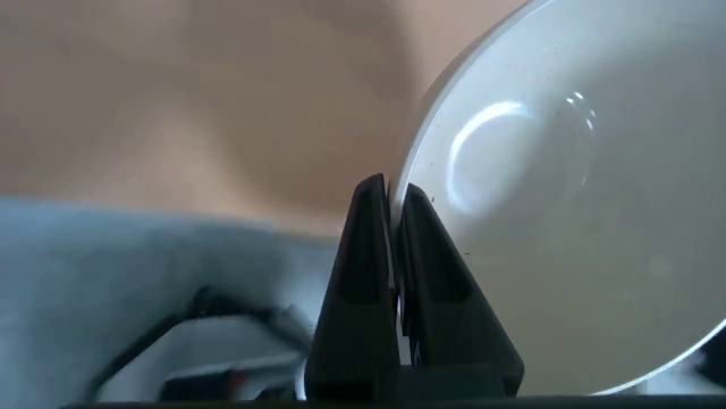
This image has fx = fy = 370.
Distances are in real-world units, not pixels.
What is the Euclidean distance between point column 644, row 333 and point column 506, row 111? Answer: 125 mm.
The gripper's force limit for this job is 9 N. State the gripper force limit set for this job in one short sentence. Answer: The gripper force limit is 9 N.
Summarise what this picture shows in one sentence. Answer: A black two-fingered gripper holds the rim of a shiny white bowl, with a blurry tan surface and a grey area in the background.
Out of point column 575, row 381 and point column 137, row 290, which is closer in? Answer: Point column 575, row 381.
What is the depth value of the large cream bowl at column 567, row 216? Answer: 199 mm.
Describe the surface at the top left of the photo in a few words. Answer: A plain, blurry tan surface.
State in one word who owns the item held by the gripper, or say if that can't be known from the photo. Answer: Unknown
